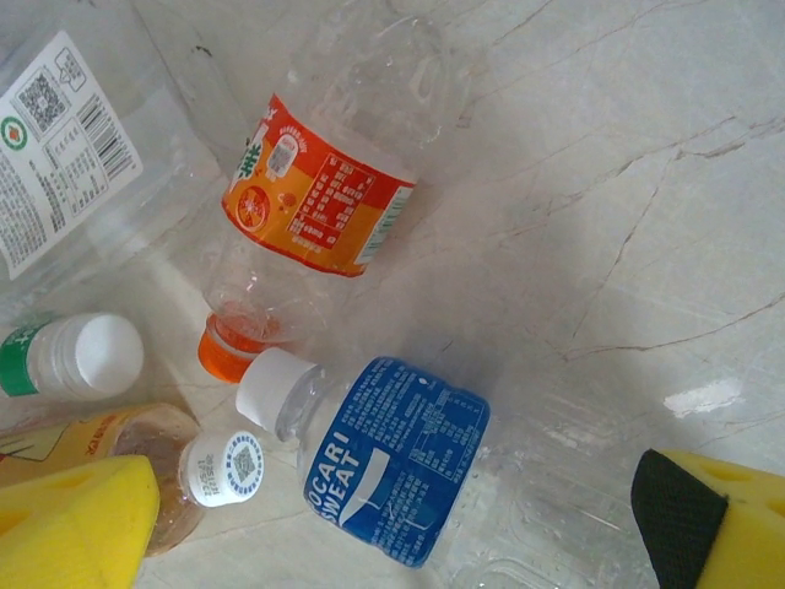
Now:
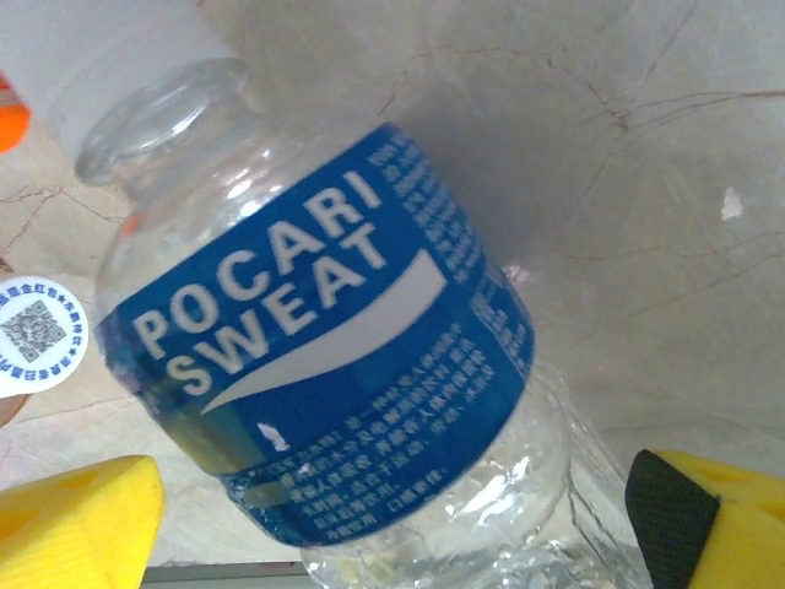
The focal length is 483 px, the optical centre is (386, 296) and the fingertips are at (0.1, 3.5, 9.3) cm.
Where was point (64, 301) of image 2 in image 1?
[255, 447]
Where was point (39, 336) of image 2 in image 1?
[245, 467]
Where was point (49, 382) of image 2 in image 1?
[246, 496]
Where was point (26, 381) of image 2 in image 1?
[239, 493]
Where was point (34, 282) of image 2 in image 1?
[246, 435]
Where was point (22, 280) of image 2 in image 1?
[242, 433]
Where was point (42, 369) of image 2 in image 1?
[245, 487]
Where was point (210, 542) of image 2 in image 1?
out of view
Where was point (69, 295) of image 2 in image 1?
[257, 443]
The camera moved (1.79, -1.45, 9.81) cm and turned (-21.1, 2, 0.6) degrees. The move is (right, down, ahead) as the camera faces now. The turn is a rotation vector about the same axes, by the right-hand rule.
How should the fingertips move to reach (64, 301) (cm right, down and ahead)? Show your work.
In image 1: (255, 447)
Lens distortion: small
Without the rotation = (255, 447) rotated by (21.1, -2, -0.6) degrees = (243, 266)
Shift in x = 243 - 64 = 179 px
Pixels from centre = 243 - 386 = -143 px
Depth = (focal length * move right - pixels from centre * move ahead) / shift = (483 * 1.79 - (-143) * 9.81) / 179 = (864.57 - (-1402.83)) / 179 = 2267.4 / 179 = 12.7 cm
Right of the camera = (x - centre x) * depth / focal length = (64 - 386) * 12.7 / 483 = -8.5 cm
Down from the camera = (y - centre y) * depth / focal length = (301 - 296) * 12.7 / 483 = 0.1 cm
Offset = (right, down, depth) - fingertips = (-8.5, 0.1, 12.7) - (0.1, 3.5, 9.3) = (-8.6, -3.4, 3.4) cm
Is that point where the fingertips would close? no
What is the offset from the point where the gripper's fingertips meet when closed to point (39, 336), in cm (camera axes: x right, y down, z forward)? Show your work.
In image 1: (245, 467)
Lens distortion: small
Without the rotation = (245, 467) rotated by (21.1, -2, -0.6) degrees = (236, 285)
Shift in x = 236 - 39 = 197 px
Pixels from centre = 236 - 386 = -150 px
Depth = (focal length * move right - pixels from centre * move ahead) / shift = (483 * 1.79 - (-150) * 9.81) / 197 = (864.57 - (-1471.5)) / 197 = 2336.07 / 197 = 11.9 cm
Right of the camera = (x - centre x) * depth / focal length = (39 - 386) * 11.9 / 483 = -8.5 cm
Down from the camera = (y - centre y) * depth / focal length = (336 - 296) * 11.9 / 483 = 1.0 cm
Offset = (right, down, depth) - fingertips = (-8.5, 1.0, 11.9) - (0.1, 3.5, 9.3) = (-8.6, -2.5, 2.6) cm
Is that point where the fingertips would close? no
